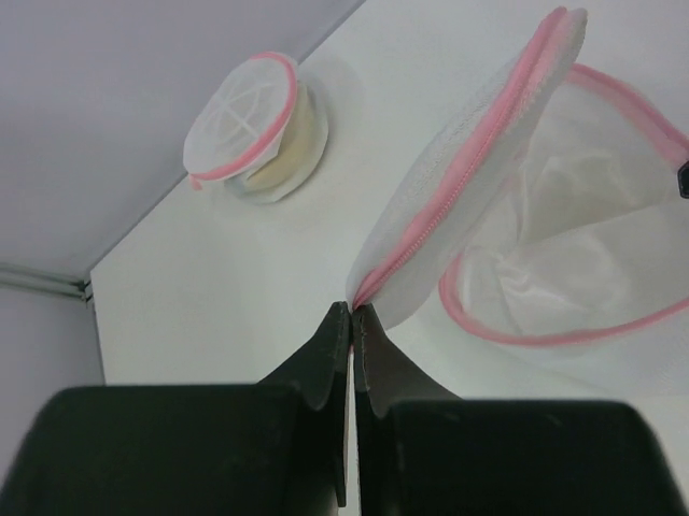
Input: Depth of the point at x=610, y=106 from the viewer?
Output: approximately 344 mm
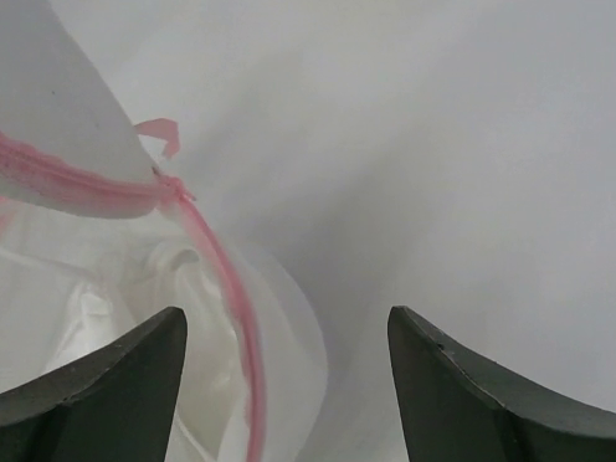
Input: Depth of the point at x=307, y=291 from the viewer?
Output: approximately 313 mm
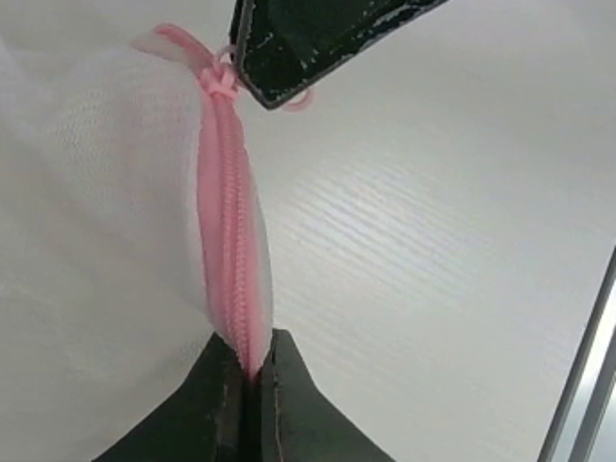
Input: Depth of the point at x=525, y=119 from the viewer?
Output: approximately 366 mm
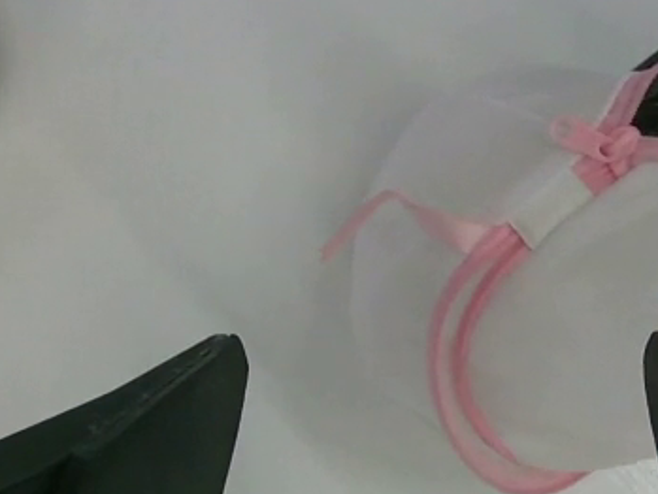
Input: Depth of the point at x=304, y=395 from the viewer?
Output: approximately 359 mm
